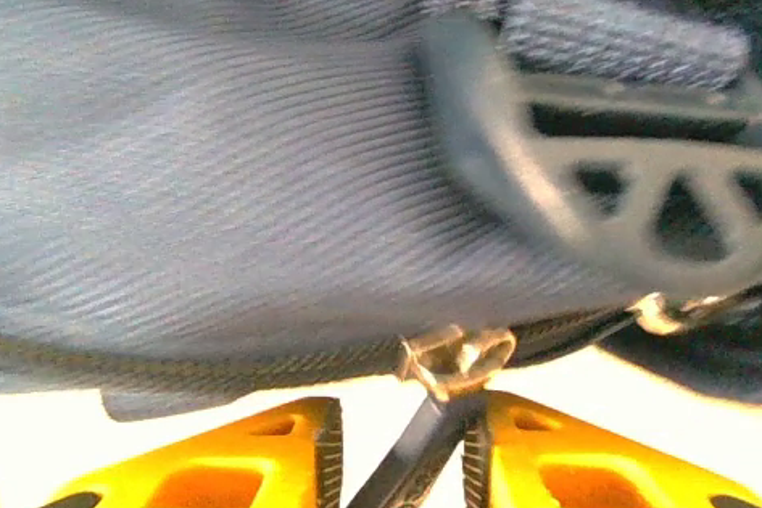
If the robot visits the black plastic buckle at pixel (614, 173) first and then the metal slider at pixel (456, 360), which way does it travel between them, right or left? left
Tallying items from right to left across the image, does the black plastic buckle at pixel (614, 173) get tallied before the metal slider at pixel (456, 360)? yes
In standard image coordinates, where y grows downward, which of the metal slider at pixel (456, 360) or the black plastic buckle at pixel (614, 173) has the smaller y value? the black plastic buckle
Starting a slow downward pan at the top of the picture, which would a viewer see before the other: the black plastic buckle at pixel (614, 173) or the metal slider at pixel (456, 360)? the black plastic buckle
